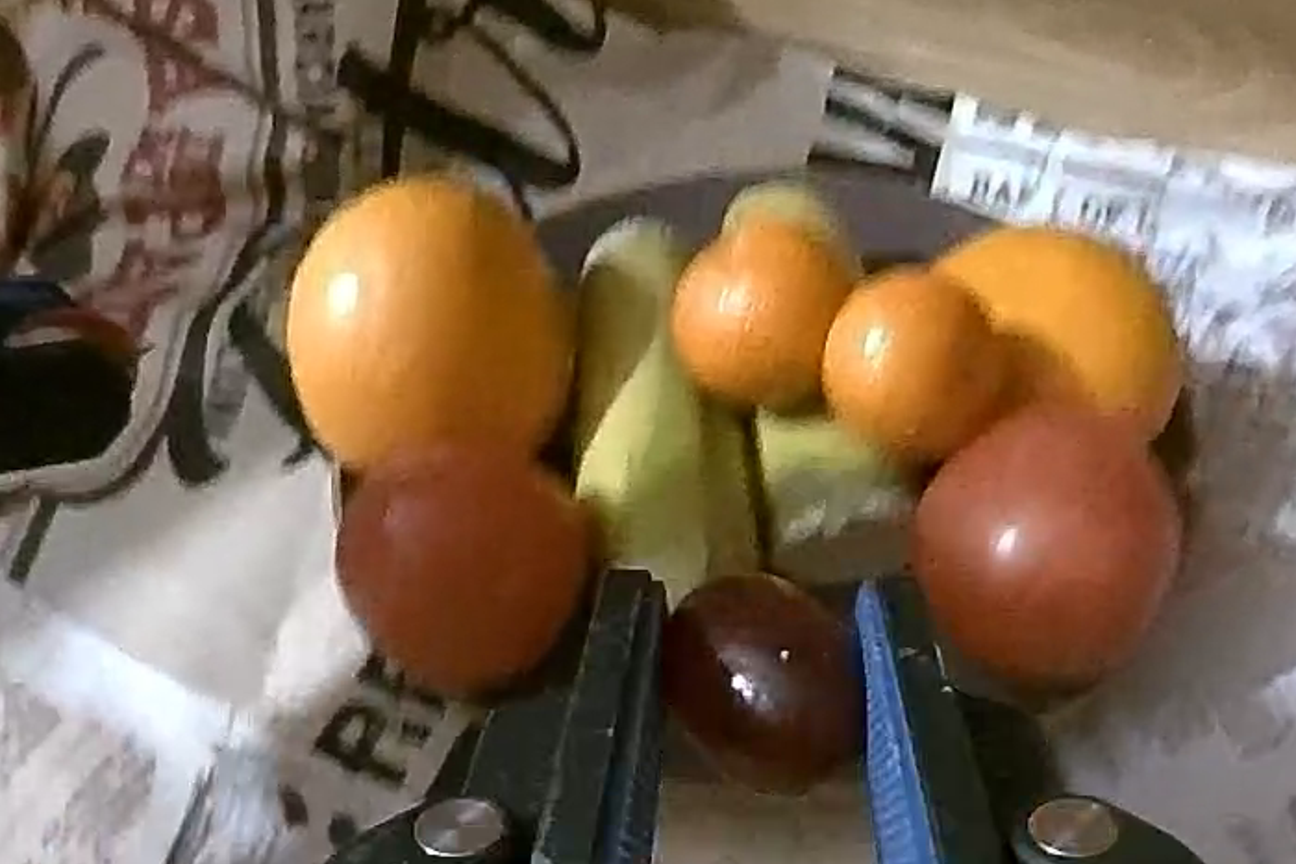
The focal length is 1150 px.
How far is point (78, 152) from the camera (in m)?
0.347
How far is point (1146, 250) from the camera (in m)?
0.346
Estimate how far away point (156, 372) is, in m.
0.297
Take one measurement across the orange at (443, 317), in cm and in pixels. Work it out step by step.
Real size ~ 5.9 cm
Edge pixels: (284, 329), (569, 308)
Size in the image = sqrt((569 - 284)**2 + (329 - 308)**2) = 286 px
